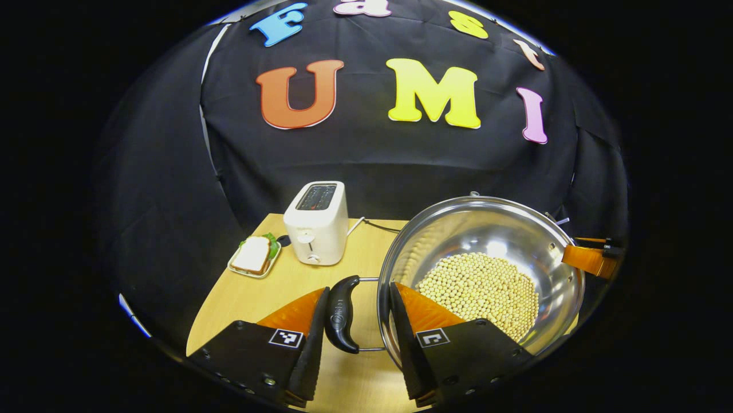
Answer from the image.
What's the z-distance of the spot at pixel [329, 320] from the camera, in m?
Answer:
0.095 m
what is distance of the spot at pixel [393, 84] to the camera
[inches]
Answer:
18.3 in
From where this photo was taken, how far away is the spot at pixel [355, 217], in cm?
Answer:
71.9 cm
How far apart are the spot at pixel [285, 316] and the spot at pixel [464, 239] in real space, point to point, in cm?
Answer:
22.6 cm
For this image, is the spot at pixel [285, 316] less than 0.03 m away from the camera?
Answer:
no
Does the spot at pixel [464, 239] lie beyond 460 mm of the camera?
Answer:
no
